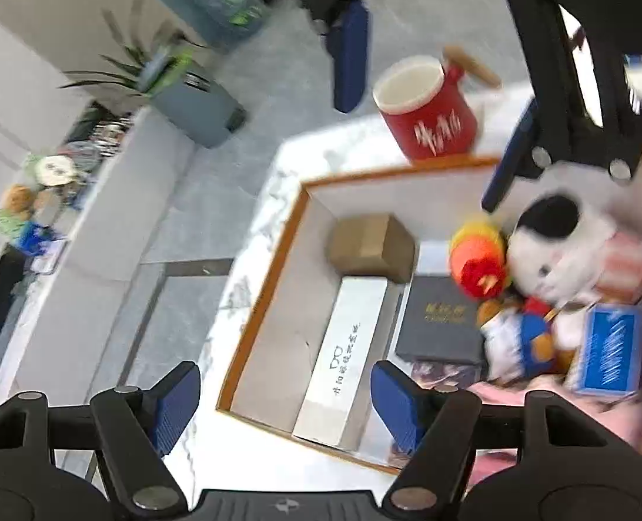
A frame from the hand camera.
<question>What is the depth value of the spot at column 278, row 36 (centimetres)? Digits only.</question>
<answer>205.3</answer>
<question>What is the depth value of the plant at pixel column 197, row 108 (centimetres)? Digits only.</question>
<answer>160.3</answer>
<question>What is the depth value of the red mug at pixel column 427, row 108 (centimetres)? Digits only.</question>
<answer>36.3</answer>
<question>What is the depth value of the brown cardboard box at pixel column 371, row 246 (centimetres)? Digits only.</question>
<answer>35.6</answer>
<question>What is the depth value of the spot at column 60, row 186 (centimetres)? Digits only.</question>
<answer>151.8</answer>
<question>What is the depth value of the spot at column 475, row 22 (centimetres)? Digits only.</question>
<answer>122.9</answer>
